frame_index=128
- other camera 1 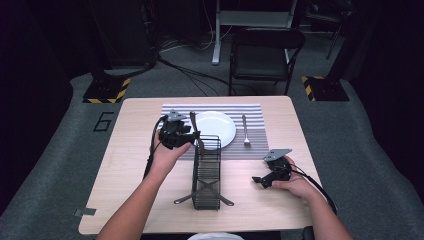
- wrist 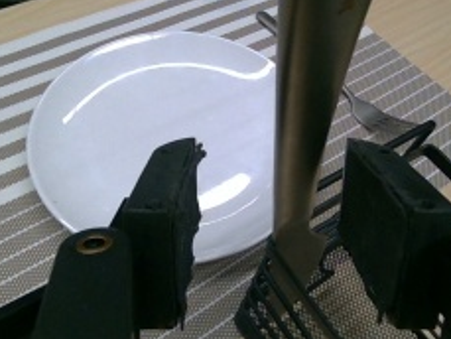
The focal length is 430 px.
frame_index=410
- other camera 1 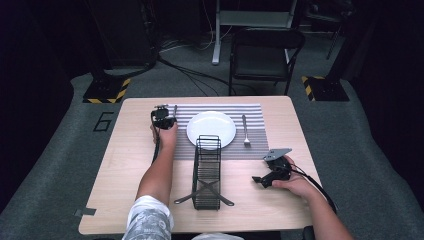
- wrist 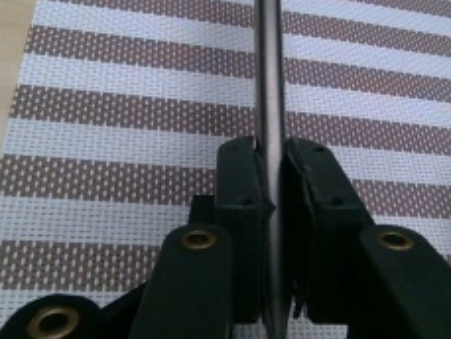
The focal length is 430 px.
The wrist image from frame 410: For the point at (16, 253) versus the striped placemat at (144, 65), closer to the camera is the point at (16, 253).
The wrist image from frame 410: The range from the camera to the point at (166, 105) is 13 centimetres.
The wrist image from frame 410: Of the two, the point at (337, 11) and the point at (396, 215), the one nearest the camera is the point at (396, 215).
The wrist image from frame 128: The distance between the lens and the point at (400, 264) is 8 centimetres.
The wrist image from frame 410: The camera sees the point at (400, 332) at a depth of 6 centimetres.
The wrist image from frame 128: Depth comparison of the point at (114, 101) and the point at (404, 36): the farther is the point at (404, 36).
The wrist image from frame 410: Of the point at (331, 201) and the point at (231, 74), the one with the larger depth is the point at (231, 74).
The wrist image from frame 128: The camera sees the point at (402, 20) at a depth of 41 centimetres.
